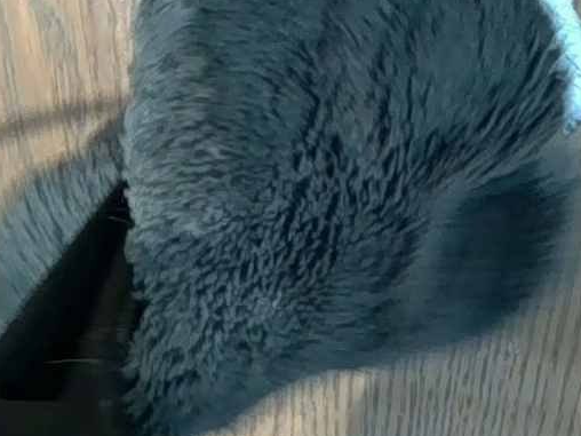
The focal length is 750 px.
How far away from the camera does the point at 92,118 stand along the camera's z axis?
236 mm

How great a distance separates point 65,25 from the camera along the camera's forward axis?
22.2 cm

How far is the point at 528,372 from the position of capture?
273mm

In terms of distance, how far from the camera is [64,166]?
0.800 ft

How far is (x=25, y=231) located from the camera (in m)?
0.256

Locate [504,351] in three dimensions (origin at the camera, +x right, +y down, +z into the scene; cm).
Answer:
(7.8, 4.9, 26.9)

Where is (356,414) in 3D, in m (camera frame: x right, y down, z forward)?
(0.025, 0.076, 0.288)

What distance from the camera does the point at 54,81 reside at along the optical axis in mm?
231

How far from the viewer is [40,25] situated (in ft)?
0.730

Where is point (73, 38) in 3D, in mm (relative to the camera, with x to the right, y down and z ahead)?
(-63, -53, 224)

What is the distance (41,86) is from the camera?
232 millimetres

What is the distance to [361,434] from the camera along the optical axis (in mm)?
294
